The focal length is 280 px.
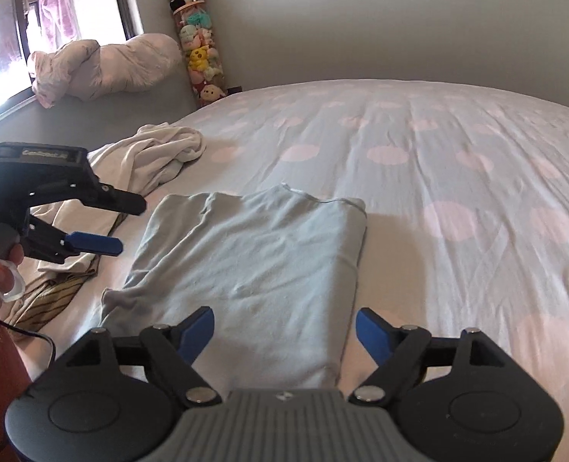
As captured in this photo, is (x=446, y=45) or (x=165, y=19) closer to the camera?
(x=446, y=45)

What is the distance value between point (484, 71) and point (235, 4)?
184.1 centimetres

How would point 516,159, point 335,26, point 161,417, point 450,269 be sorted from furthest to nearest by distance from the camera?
point 335,26
point 516,159
point 450,269
point 161,417

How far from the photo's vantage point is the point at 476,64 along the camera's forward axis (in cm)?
133.3

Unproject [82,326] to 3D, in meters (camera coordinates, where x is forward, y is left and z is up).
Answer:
(0.253, 0.230, -0.105)

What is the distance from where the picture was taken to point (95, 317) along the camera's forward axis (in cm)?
26.0

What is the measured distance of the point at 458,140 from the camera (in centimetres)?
44.8

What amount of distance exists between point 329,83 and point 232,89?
1.396 metres

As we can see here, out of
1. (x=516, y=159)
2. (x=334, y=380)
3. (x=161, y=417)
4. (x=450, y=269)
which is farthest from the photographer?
(x=516, y=159)

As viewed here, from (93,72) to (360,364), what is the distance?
5.625ft

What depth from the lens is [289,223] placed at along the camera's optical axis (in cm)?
29.0

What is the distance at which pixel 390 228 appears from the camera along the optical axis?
11.29 inches

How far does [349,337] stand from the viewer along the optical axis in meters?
0.198

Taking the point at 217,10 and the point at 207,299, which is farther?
the point at 217,10

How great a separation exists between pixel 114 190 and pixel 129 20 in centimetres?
219.5

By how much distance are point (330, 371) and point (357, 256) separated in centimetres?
11.0

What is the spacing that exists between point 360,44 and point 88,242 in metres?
2.003

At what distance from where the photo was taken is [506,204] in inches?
11.13

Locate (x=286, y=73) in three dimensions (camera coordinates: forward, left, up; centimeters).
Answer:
(192.3, -1.3, 118.3)

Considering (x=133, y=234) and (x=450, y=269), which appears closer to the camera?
(x=450, y=269)

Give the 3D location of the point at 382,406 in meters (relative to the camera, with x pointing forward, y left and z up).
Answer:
(0.052, -0.022, -0.038)

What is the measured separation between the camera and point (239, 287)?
0.234m

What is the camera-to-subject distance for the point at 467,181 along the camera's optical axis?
33.7 cm
